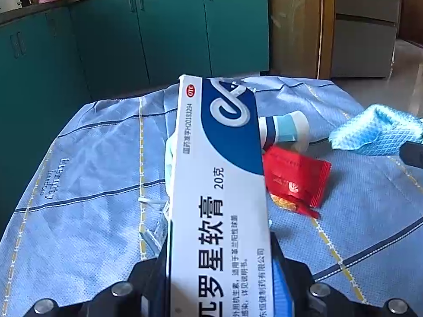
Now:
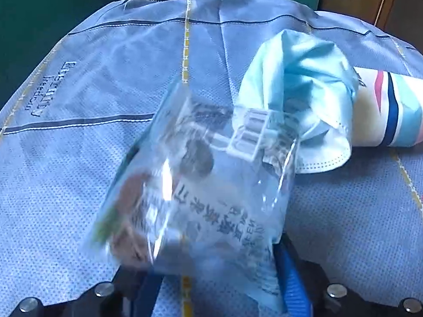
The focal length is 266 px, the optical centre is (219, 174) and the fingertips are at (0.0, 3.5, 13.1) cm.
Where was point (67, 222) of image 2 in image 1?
[81, 255]
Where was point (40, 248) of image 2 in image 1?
[66, 272]
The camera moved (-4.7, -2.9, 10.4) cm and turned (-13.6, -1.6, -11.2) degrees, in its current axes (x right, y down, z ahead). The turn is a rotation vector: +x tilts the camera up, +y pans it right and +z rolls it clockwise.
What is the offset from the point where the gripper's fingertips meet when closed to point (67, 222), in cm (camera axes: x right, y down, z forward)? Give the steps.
In image 1: (81, 255)
Lens distortion: too large to triangulate
Estimated depth ≈ 12.8 cm
Right of the camera ≈ -8.4 cm
Down from the camera ≈ 2.7 cm
Offset = (right, down, depth) − fingertips = (-8.4, 2.7, 12.8) − (0.0, 3.5, 13.1) = (-8.4, -0.8, -0.3) cm
Between the fingers? no
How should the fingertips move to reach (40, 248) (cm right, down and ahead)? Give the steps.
In image 1: (66, 272)
Lens distortion: too large to triangulate
Estimated depth ≈ 11.7 cm
Right of the camera ≈ -9.8 cm
Down from the camera ≈ 4.1 cm
Offset = (right, down, depth) − fingertips = (-9.8, 4.1, 11.7) − (0.0, 3.5, 13.1) = (-9.8, 0.6, -1.4) cm
Between the fingers? no
